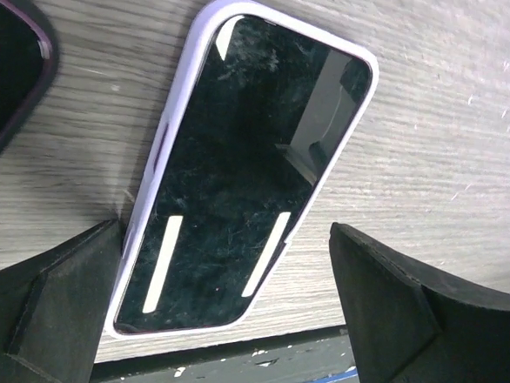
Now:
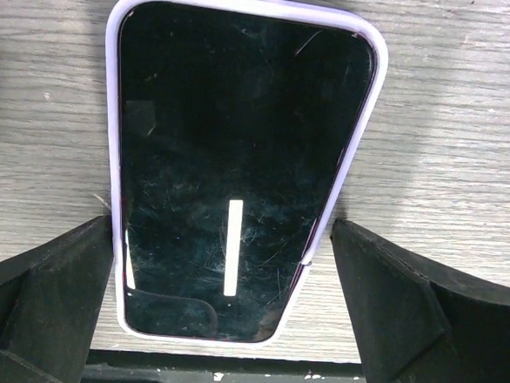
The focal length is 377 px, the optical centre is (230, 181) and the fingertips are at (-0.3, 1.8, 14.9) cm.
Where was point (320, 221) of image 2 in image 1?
[305, 207]
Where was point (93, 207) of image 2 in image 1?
[118, 204]
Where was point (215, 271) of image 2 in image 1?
[216, 256]
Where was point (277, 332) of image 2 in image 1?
[245, 314]
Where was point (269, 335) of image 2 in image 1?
[238, 316]
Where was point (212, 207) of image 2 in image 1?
[234, 195]
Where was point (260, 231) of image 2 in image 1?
[262, 216]
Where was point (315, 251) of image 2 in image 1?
[294, 235]
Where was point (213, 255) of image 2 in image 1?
[219, 241]
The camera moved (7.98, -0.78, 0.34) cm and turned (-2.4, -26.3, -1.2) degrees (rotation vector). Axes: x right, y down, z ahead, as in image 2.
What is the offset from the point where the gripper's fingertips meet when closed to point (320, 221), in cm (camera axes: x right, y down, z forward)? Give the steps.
In image 1: (305, 207)
Lens distortion: small
With the camera's turn undone = (305, 207) rotated by (2.4, 26.3, 1.2) degrees = (519, 199)
Disparity in x = 519 - 320 = 199 px
Pixels from centre = 519 - 230 = 289 px
Depth = (focal length * move right - pixels from centre * move ahead) / disparity = (377 * 7.98 - 289 * 0.34) / 199 = (3008.46 - 98.26) / 199 = 2910.2 / 199 = 14.6 cm
Right of the camera = (x - centre x) * depth / focal length = (320 - 230) * 14.6 / 377 = 3.5 cm
Down from the camera = (y - centre y) * depth / focal length = (221 - 181) * 14.6 / 377 = 1.5 cm
Offset = (right, down, depth) - fingertips = (3.5, 1.5, 14.6) - (-0.3, 1.8, 14.9) = (3.8, -0.3, -0.3) cm
Is that point where the fingertips would close? maybe
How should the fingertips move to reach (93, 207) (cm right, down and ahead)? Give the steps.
In image 1: (118, 204)
Lens distortion: small
With the camera's turn undone = (118, 204) rotated by (2.4, 26.3, 1.2) degrees = (295, 187)
Disparity in x = 295 - 93 = 202 px
Pixels from centre = 295 - 230 = 65 px
Depth = (focal length * move right - pixels from centre * move ahead) / disparity = (377 * 7.98 - 65 * 0.34) / 202 = (3008.46 - 22.1) / 202 = 2986.36 / 202 = 14.8 cm
Right of the camera = (x - centre x) * depth / focal length = (93 - 230) * 14.8 / 377 = -5.4 cm
Down from the camera = (y - centre y) * depth / focal length = (207 - 181) * 14.8 / 377 = 1.0 cm
Offset = (right, down, depth) - fingertips = (-5.4, 1.0, 14.8) - (-0.3, 1.8, 14.9) = (-5.1, -0.8, -0.1) cm
Is that point where the fingertips would close? no
